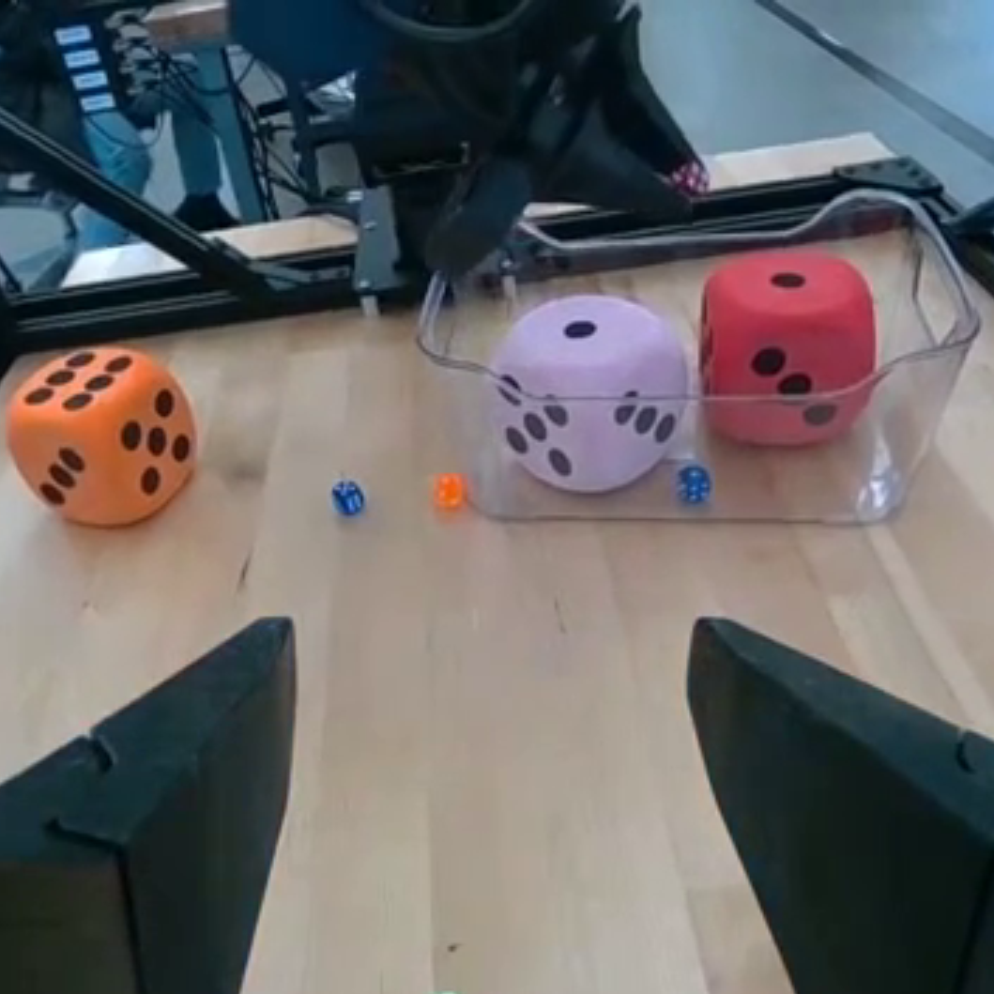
If crop_x is updated from the large orange die seen at 99,409's center x to the pink die seen at 587,347's center x, does the crop move toward the right or left?
right
Sweeping your eyes across the image from right to left, which do you reach first, the large orange die seen at 99,409 or the small blue die seen at 350,502?
the small blue die
If the small blue die seen at 350,502 were mistakenly moved to exactly where the pink die seen at 587,347 is, would it shift to the left or right?
right
